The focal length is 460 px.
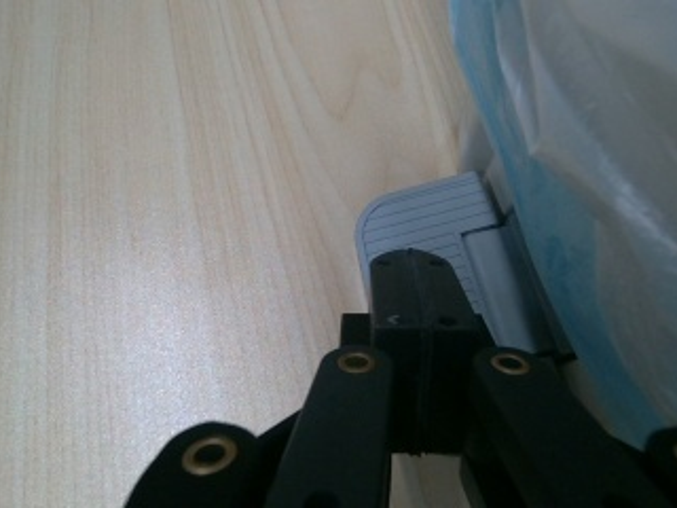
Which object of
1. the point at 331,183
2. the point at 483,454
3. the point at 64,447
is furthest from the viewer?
the point at 331,183

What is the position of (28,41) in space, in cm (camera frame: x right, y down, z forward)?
(-10.2, -7.0, 15.6)

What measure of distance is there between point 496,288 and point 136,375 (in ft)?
0.291

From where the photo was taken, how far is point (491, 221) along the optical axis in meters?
0.105

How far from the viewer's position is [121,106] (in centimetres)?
14.7

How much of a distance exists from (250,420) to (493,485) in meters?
0.066

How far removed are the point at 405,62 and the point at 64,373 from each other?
0.137 m

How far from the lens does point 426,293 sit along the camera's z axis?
8.1 cm

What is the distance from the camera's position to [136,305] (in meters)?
0.123

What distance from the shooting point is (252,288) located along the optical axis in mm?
125

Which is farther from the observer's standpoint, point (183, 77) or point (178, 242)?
point (183, 77)

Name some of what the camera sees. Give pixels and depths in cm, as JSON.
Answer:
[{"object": "grey pedal", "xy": [428, 216], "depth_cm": 10.5}]

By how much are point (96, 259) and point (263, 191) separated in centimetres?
4.9

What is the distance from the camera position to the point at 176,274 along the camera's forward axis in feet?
0.415

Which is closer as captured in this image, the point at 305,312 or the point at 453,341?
the point at 453,341

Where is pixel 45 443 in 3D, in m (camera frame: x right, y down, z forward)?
(-0.069, 0.044, 0.110)

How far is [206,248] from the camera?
130 mm

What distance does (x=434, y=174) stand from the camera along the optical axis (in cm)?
14.0
